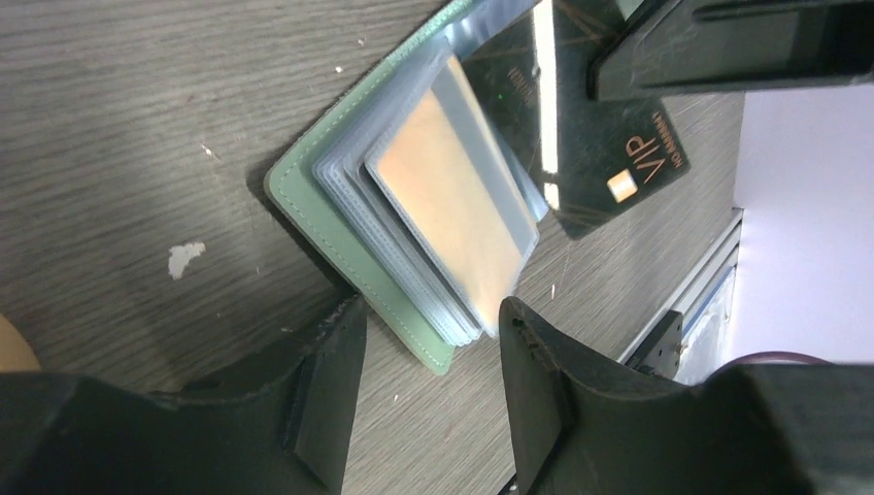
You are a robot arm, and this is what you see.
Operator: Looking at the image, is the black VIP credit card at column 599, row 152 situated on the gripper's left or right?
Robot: right
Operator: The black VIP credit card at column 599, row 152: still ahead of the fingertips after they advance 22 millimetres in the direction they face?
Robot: Yes.
